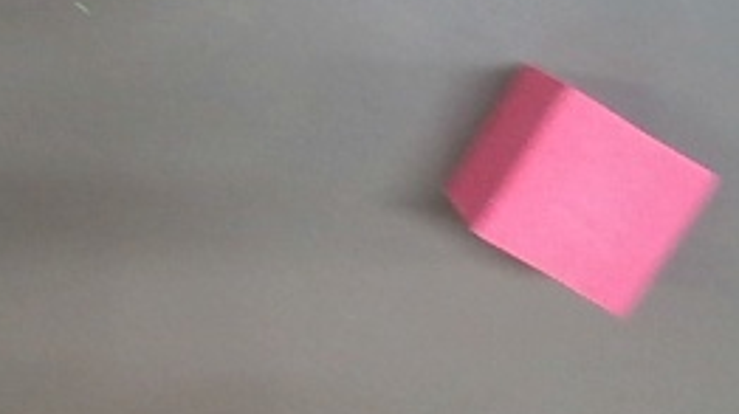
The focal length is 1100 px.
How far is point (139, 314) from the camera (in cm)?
44.2
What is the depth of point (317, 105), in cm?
42.4
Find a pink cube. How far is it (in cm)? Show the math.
Location: (559, 184)
Endpoints: (478, 132), (673, 251)
Apparent span = sqrt((673 - 478)^2 + (251 - 132)^2) = 228 px
Real span: about 8.2 cm
Distance = focal length * real span / apparent span = 1100 * 8.2 / 228 = 39.6 cm
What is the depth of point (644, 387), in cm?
44.7
